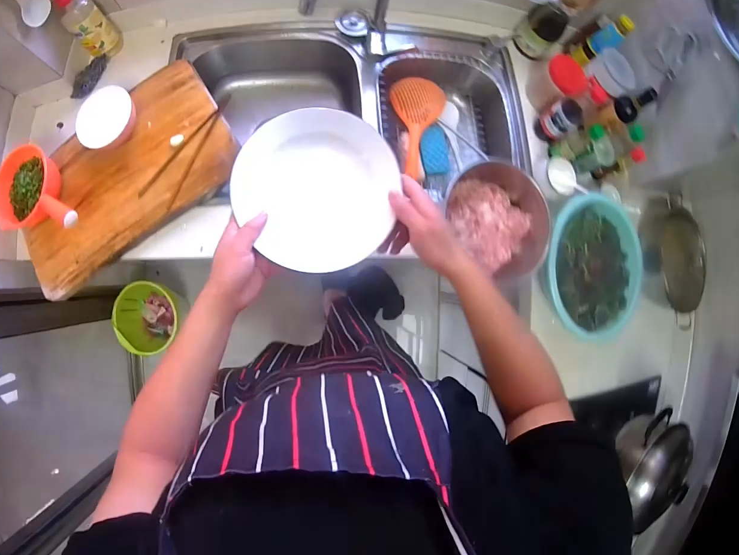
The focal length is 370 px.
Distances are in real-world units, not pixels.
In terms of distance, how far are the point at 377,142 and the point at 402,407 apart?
0.304 m

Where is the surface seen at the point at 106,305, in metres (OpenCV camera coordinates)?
(-0.933, 0.110, 1.073)

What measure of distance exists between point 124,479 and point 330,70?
877 mm

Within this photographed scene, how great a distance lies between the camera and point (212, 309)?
379mm

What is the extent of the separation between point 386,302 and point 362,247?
1.047 metres

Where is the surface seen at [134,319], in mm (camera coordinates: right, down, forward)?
(-851, 163, 1143)

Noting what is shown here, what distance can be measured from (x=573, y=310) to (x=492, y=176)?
317 millimetres

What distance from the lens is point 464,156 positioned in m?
0.845

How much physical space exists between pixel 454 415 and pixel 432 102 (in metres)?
0.699

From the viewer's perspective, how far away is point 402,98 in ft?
2.488

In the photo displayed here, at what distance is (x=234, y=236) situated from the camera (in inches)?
15.69

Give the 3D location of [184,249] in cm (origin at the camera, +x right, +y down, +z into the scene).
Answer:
(-35.7, -5.4, 64.7)

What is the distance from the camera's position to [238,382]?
565 mm

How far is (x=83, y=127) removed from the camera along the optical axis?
50.1cm

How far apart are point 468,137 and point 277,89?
48.9 centimetres

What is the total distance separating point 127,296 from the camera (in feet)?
3.684

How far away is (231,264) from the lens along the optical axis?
38.9 cm

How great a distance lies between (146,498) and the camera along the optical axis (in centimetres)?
23.0
